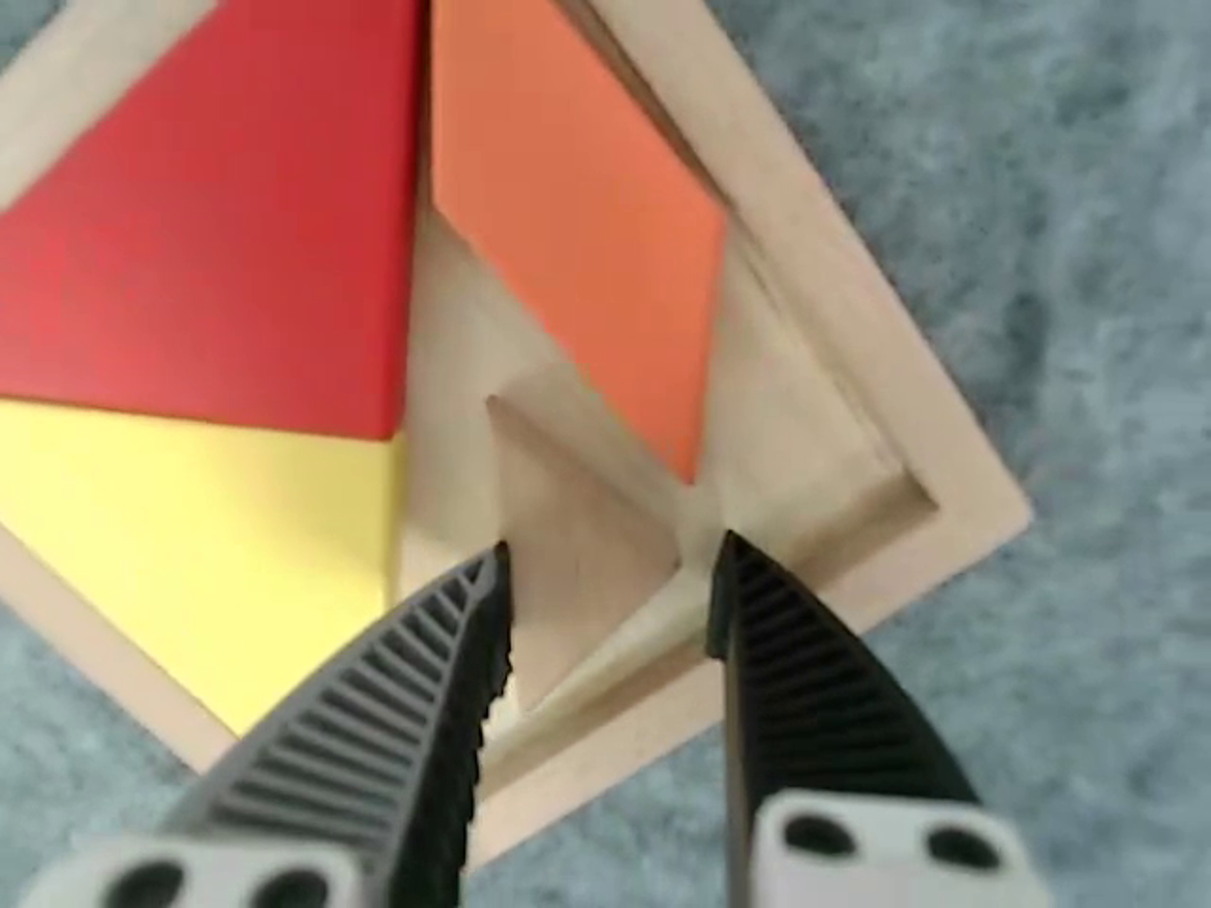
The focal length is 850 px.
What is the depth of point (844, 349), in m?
0.112
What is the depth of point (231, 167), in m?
0.103
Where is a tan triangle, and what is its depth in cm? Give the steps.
Pixel: (595, 557)
Opposite edges: (512, 553), (674, 537)
Span in the image = sqrt((674 - 512)^2 + (553 - 537)^2) = 163 px
Real span: about 2.4 cm
Distance from the camera = focal length * real span / span in the image = 850 * 2.4 / 163 = 12.5 cm
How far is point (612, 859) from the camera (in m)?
0.149
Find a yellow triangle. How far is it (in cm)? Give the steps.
Pixel: (233, 549)
Opposite edges: (44, 559), (390, 593)
Span in the image = sqrt((390 - 44)^2 + (593 - 559)^2) = 348 px
Real span: about 4.9 cm
Distance from the camera = focal length * real span / span in the image = 850 * 4.9 / 348 = 12.0 cm
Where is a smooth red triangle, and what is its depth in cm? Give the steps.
Pixel: (209, 265)
Opposite edges: (20, 201), (411, 220)
Span in the image = sqrt((411 - 20)^2 + (220 - 201)^2) = 391 px
Real span: about 4.7 cm
Distance from the camera = focal length * real span / span in the image = 850 * 4.7 / 391 = 10.2 cm
